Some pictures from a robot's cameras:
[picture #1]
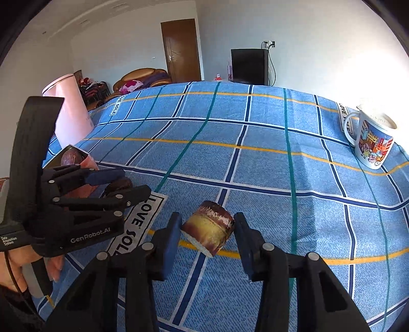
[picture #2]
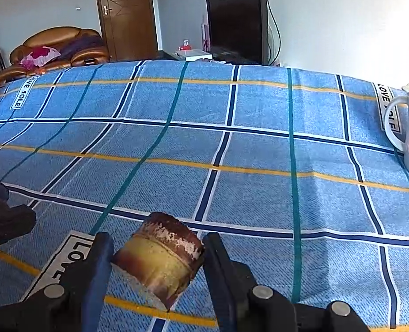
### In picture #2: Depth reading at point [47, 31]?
About 119.5 inches from the camera.

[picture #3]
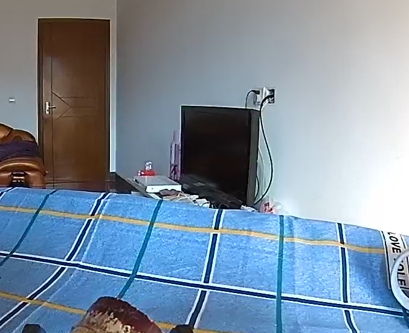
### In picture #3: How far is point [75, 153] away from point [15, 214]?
Straight line: 163.1 inches.

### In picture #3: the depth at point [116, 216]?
Roughly 17.6 inches.

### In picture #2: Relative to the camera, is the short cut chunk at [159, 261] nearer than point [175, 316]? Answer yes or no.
Yes.

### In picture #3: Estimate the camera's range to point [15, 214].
17.6 inches, roughly.

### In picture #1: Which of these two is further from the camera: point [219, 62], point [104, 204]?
Point [219, 62].

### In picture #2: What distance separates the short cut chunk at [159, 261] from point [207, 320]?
It's about 2.8 inches.

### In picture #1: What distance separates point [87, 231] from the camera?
The depth is 3.1 inches.

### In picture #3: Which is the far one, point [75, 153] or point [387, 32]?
Probably point [75, 153].

